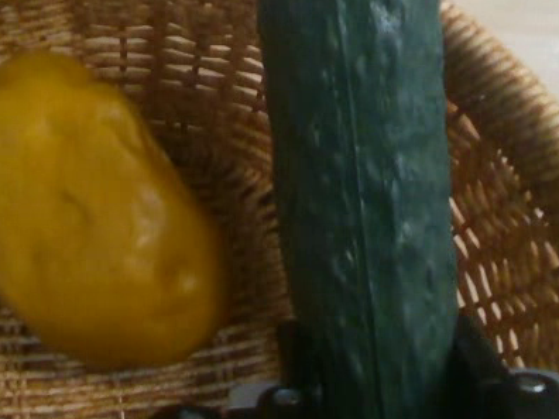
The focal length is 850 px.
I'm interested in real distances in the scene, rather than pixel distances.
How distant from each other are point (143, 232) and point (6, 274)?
0.114 ft

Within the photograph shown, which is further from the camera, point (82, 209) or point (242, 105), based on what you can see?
point (242, 105)

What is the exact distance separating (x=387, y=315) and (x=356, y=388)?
0.61 inches

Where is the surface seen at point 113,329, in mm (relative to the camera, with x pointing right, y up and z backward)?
(-40, -29, -205)

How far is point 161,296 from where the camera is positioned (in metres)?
0.205

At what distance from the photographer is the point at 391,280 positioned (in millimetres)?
156

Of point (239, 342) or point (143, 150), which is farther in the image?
point (239, 342)

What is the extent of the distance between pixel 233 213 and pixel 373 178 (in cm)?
11.1

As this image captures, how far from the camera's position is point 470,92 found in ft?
0.690

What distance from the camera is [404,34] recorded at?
15.2 cm

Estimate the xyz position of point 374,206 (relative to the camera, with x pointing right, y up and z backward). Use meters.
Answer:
(0.017, 0.000, -0.154)

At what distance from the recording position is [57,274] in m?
0.202

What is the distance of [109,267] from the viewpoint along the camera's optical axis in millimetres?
202

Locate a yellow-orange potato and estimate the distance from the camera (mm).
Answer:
(81,227), 203 mm

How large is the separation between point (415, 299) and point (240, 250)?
10.5 cm

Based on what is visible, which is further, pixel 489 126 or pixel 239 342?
pixel 239 342

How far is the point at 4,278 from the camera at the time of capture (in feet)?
0.666

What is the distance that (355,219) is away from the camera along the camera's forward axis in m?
0.155
